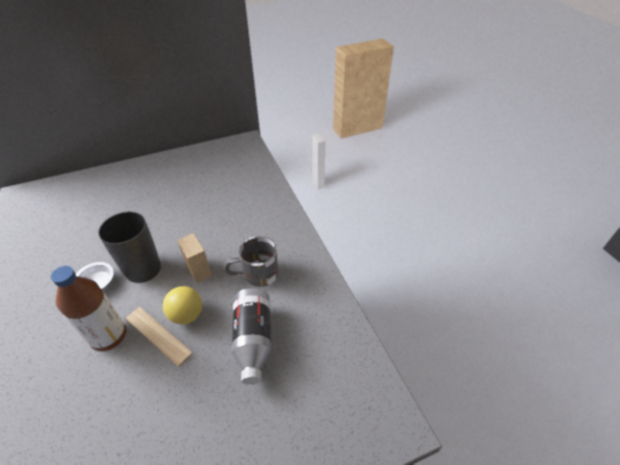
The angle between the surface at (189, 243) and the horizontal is 0°.
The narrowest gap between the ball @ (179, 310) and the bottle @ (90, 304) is 74 mm.
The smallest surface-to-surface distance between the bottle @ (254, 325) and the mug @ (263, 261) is 46 mm.
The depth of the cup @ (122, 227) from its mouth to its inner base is 121 mm.
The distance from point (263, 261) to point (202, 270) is 121 mm.
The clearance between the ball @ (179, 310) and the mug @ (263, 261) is 64 mm.
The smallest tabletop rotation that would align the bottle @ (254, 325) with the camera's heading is 5°.
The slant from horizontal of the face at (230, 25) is 90°.
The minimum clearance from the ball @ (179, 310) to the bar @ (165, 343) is 19 mm.
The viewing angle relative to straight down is 43°.
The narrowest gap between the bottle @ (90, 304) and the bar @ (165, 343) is 6 mm.
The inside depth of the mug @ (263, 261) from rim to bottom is 67 mm.
